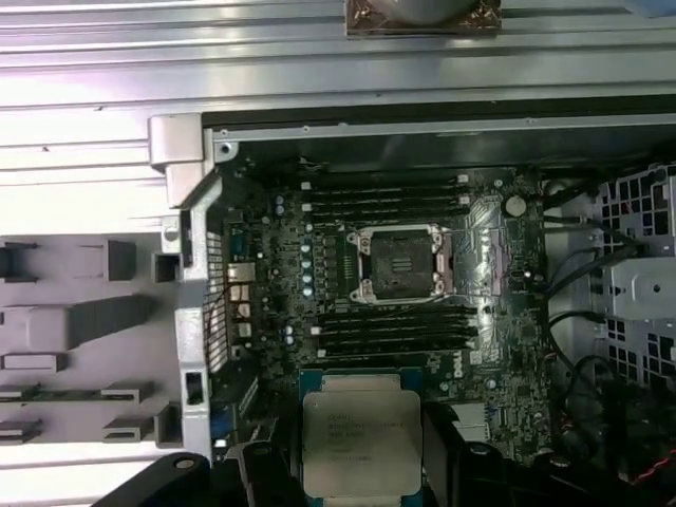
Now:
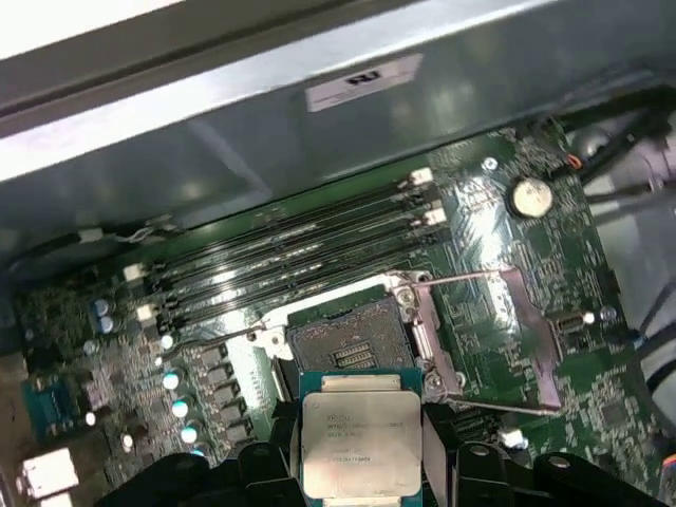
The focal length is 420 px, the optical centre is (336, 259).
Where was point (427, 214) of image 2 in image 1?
[460, 198]
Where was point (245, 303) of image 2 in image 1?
[353, 219]
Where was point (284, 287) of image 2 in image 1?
[375, 217]
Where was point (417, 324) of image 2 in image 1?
[440, 254]
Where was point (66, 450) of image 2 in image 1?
[252, 263]
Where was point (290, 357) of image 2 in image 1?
[369, 254]
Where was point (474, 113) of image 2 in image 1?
[499, 156]
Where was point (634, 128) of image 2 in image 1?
[580, 186]
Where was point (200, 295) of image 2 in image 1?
[330, 208]
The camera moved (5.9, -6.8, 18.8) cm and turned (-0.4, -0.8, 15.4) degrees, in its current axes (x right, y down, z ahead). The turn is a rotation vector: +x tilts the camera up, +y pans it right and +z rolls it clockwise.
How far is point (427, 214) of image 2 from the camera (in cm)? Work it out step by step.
Same point in image 1: (460, 198)
Lens distortion: small
With the camera's turn undone = (460, 198) rotated by (0.4, 0.8, -15.4) degrees = (445, 163)
Shift in y = 163 - 214 = -51 px
Pixels from centre = 163 - 259 = -96 px
Depth = (focal length * move down - pixels from centre * move ahead) / shift = (420 * (-6.8) - (-96) * 18.8) / (-51) = (-2856 - (-1804.8)) / (-51) = -1051.2 / (-51) = 20.6 cm
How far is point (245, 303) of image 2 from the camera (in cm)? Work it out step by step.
Same point in image 1: (353, 219)
Lens distortion: small
With the camera's turn undone = (353, 219) rotated by (0.4, 0.8, -15.4) degrees = (347, 212)
Shift in x = 347 - 245 = 102 px
Pixels from centre = 347 - 336 = 11 px
Depth = (focal length * move right - pixels from centre * move ahead) / shift = (420 * 5.9 - 11 * 18.8) / 102 = (2478 - 206.8) / 102 = 2271.2 / 102 = 22.3 cm
